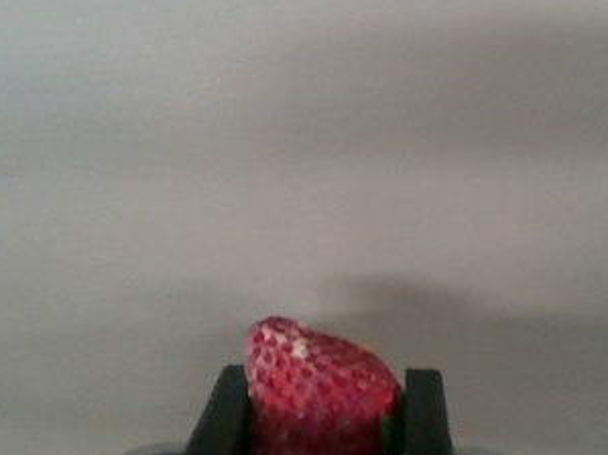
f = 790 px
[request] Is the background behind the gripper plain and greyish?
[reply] Yes, the background is a plain, greyish surface with soft shadows.
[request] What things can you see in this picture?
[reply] A strawberry and two dark gripper fingers against a plain greyish surface.
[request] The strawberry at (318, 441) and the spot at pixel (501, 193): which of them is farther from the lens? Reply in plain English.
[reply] The spot at pixel (501, 193) sits farther back.
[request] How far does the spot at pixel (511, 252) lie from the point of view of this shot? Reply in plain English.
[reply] It's about 18.5 centimetres away.
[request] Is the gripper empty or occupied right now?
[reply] Occupied
